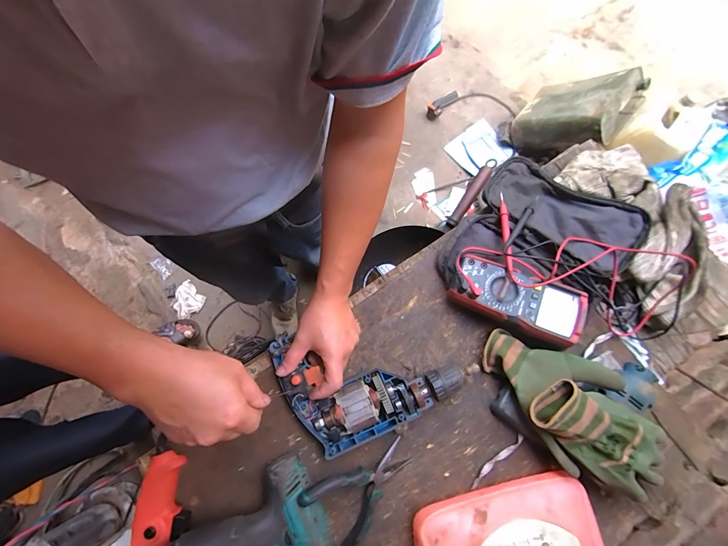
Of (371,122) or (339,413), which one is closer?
(371,122)

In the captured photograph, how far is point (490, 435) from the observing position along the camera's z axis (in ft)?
1.478

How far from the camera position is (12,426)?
604mm

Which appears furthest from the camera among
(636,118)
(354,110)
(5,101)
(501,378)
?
(636,118)

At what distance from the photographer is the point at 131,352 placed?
0.262 meters

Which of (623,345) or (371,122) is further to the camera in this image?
(623,345)

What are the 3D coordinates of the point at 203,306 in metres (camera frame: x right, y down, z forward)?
(-0.681, 0.142, 1.318)

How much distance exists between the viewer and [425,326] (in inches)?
19.00

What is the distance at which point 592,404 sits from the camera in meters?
0.385

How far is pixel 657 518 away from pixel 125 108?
921mm

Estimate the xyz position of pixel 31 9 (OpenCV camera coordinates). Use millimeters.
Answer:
(-171, -135, 159)

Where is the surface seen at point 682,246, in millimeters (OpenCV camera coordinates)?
(456, -38, 445)

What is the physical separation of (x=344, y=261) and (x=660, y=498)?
0.542 metres

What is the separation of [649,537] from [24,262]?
92.4cm

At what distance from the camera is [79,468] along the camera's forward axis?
110.7cm

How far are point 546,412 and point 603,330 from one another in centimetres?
17.3

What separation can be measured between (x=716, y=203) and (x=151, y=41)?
1428 mm

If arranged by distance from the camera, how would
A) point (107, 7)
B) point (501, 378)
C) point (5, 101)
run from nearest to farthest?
point (107, 7) < point (5, 101) < point (501, 378)

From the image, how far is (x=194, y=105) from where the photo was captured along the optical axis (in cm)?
27.5

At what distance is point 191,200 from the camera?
0.355 metres

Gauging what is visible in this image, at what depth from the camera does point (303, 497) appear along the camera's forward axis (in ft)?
1.220

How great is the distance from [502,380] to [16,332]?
525 mm

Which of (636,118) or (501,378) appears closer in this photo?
(501,378)
